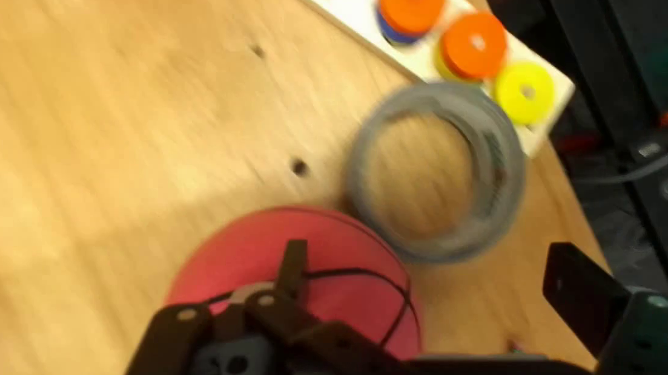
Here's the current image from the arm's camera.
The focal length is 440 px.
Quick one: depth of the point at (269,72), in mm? That's 265 mm.
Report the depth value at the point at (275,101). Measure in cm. 26.6 cm, roughly.
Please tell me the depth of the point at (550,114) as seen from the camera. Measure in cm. The point at (550,114) sits about 26.3 cm away.
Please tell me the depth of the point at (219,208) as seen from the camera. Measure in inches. 10.4 in, roughly.
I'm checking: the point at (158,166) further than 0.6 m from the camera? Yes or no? No.
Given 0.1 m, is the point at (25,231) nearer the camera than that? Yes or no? No.
